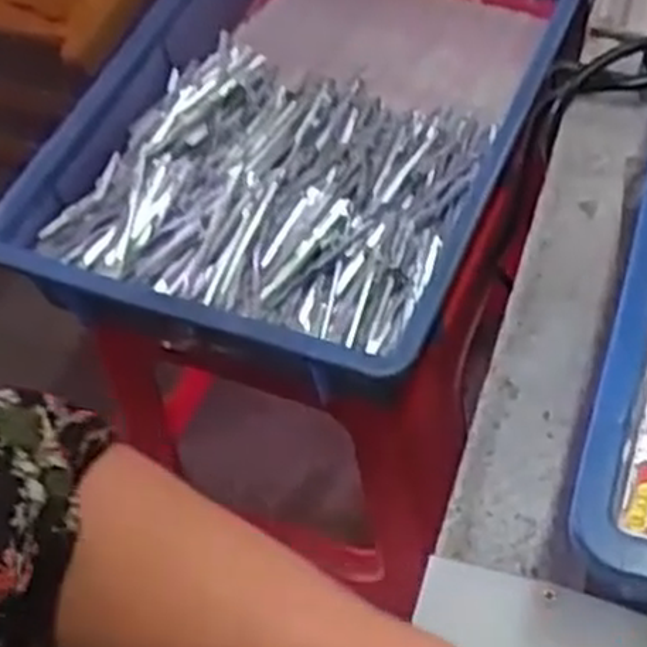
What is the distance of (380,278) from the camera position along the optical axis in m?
0.667

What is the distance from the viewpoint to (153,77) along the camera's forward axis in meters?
0.847

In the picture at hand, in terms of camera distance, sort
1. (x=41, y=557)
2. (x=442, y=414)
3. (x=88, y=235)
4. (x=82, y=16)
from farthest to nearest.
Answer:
1. (x=82, y=16)
2. (x=442, y=414)
3. (x=88, y=235)
4. (x=41, y=557)

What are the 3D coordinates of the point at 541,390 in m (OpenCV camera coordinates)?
(0.102, 0.031, 0.466)

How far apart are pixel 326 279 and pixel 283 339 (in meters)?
0.065

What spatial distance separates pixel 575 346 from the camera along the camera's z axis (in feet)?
1.554

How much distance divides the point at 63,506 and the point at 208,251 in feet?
1.186

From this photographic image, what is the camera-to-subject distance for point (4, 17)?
1.199 metres

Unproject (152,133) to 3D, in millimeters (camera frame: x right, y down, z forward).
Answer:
(-119, -132, 746)

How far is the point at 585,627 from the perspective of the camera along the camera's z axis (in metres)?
0.401

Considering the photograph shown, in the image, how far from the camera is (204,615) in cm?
32.8

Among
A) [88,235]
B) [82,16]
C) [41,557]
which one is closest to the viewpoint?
[41,557]

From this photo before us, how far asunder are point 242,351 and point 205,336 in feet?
0.083

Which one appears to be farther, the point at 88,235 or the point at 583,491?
the point at 88,235

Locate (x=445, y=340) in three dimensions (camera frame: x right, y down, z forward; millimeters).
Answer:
(96, 14, 796)

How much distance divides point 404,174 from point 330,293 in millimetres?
125

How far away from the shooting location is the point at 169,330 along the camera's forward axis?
681 mm

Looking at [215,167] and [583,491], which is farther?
[215,167]

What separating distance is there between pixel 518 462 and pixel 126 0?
0.997 meters

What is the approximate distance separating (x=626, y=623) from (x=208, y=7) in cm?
67.7

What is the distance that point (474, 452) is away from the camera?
448mm

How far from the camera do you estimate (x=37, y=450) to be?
0.345m
